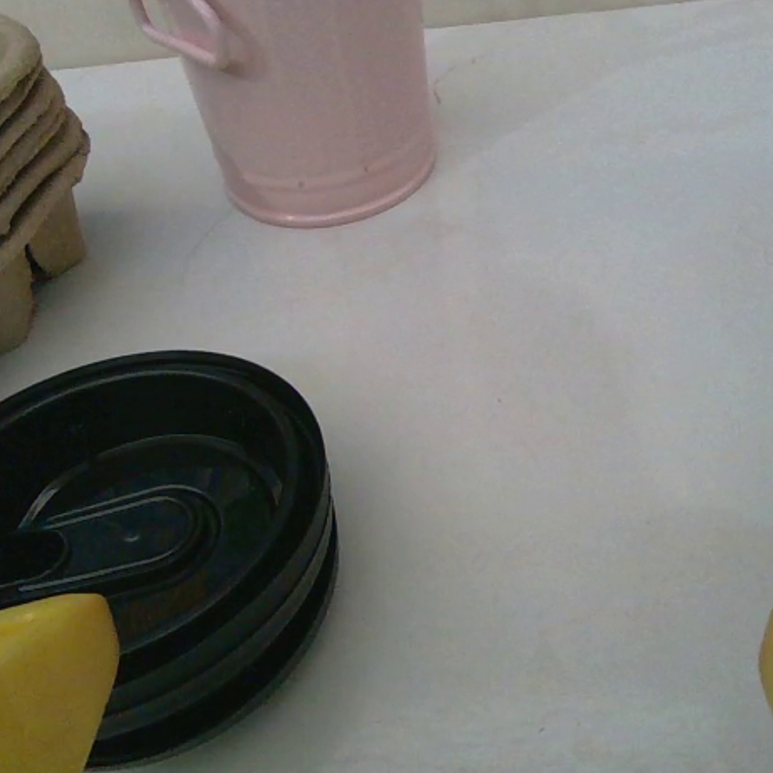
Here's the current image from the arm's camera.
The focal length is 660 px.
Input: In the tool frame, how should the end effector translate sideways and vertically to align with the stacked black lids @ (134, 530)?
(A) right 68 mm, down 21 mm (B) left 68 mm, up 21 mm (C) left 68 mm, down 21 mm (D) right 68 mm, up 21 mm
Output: C
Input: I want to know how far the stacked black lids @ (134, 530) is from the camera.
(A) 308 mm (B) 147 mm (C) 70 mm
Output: B
